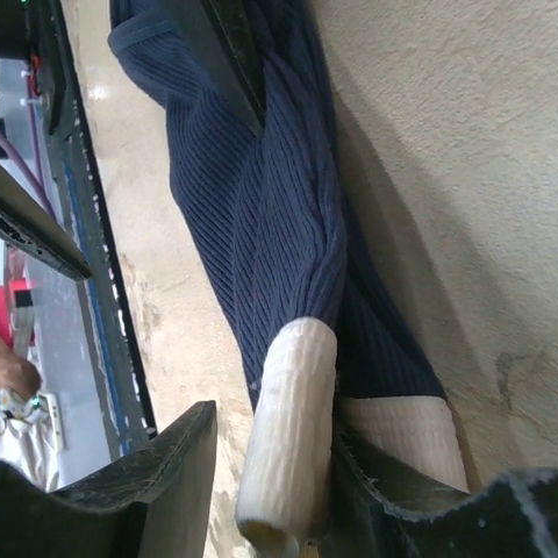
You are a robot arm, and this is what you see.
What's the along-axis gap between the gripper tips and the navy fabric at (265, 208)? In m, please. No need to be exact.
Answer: approx. 0.03 metres
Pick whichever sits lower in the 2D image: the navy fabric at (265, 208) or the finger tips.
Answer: the finger tips
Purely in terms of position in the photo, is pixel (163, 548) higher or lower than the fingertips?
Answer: lower
